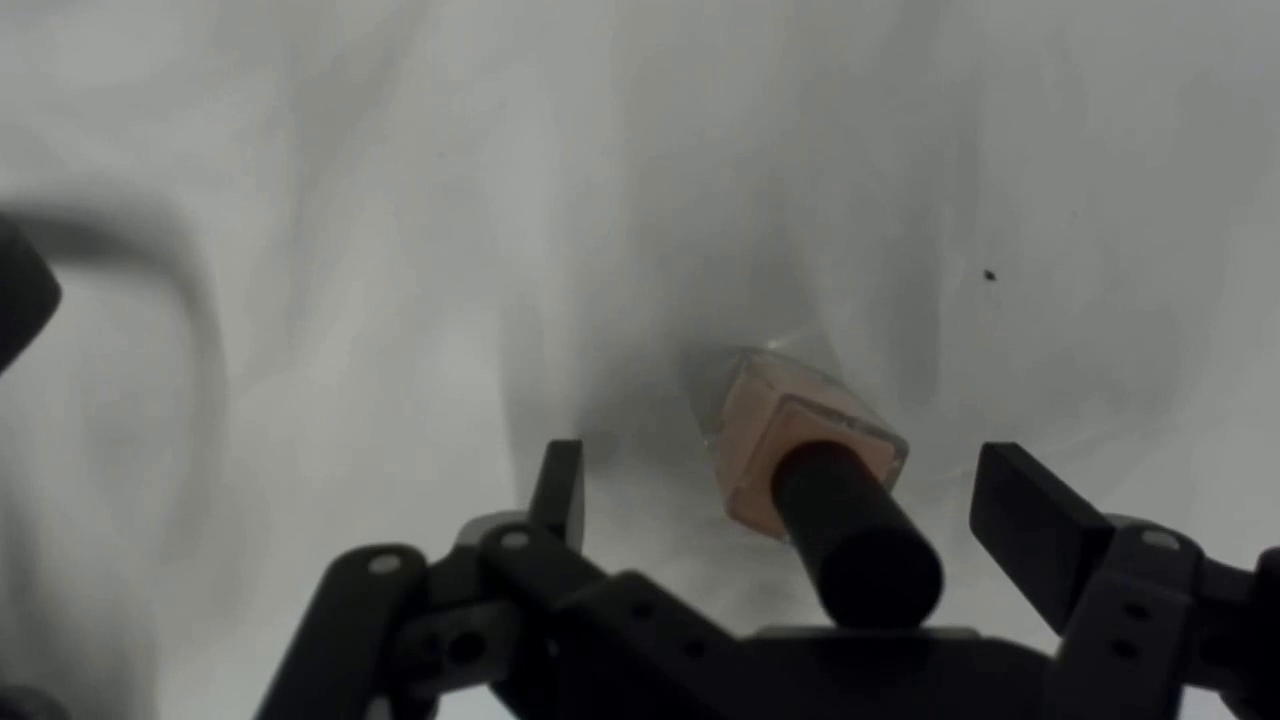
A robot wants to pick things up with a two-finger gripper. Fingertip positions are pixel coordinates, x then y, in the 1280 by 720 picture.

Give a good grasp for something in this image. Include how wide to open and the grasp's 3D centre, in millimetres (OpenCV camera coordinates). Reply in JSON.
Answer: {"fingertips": [[729, 551], [934, 443]], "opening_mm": 40, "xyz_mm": [32, 23, 127]}

